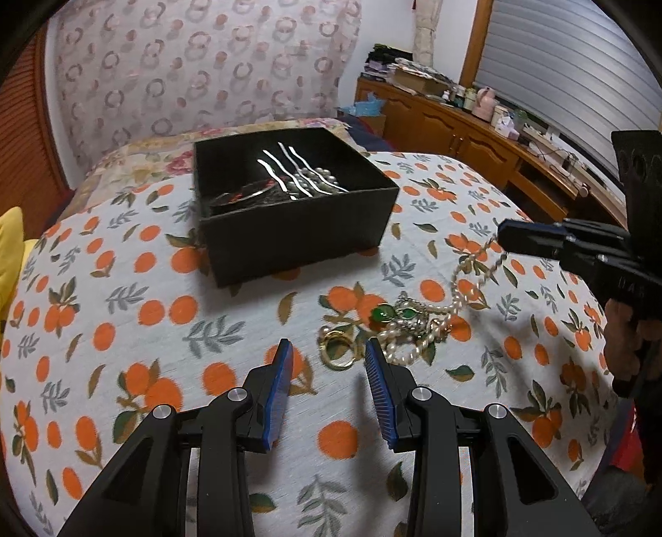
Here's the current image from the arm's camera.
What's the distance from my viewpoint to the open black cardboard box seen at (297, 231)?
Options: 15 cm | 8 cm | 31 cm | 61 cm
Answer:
15 cm
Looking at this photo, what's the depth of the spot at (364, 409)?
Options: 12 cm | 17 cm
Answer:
12 cm
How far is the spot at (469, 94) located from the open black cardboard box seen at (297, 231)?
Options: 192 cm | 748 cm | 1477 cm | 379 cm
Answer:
192 cm
